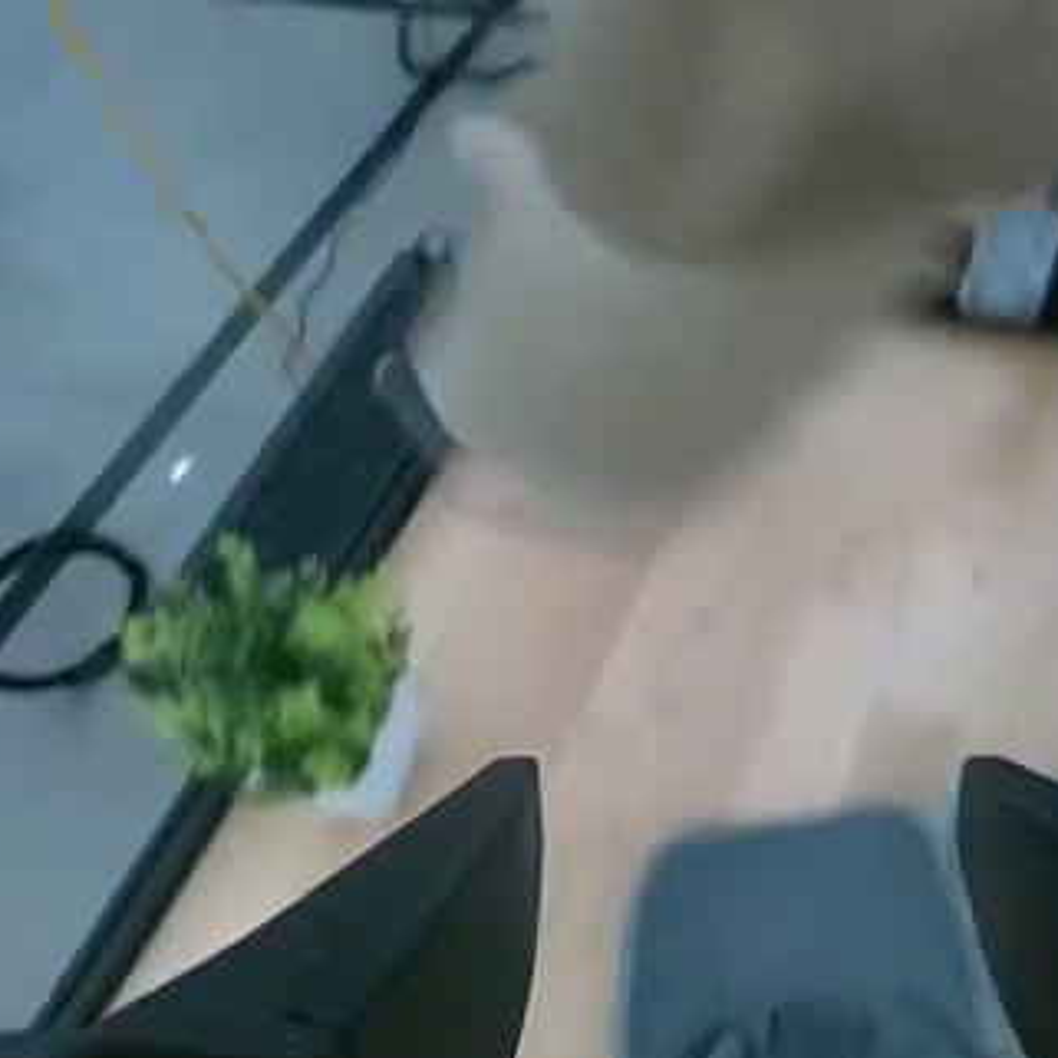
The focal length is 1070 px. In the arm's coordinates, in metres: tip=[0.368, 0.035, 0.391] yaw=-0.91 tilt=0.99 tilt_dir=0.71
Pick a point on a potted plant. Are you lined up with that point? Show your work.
Potted plant: at (271, 664)
Spot straight below the gripper: below the picture
Offset right in the picture: about -0.187 m
Offset up in the picture: about 0.196 m
Picture right, in the arm's axes = (cos(yaw), sin(yaw)) = (cos(-0.91), sin(-0.91)) = (0.614, -0.790)
Picture up, in the arm's axes = (-sin(yaw), cos(yaw)) = (0.790, 0.614)
Move = offset right * picture right + offset up * picture up = -0.187 * (0.614, -0.790) + 0.196 * (0.790, 0.614) = (0.040, 0.268) m
New position = tip + move = (0.368, 0.035) + (0.040, 0.268) = (0.408, 0.303) m
Length of the move = sqrt(0.040^2 + 0.268^2) = 0.271 m
Lined up (within 0.02 m)? 0.271 >= 0.02, so no
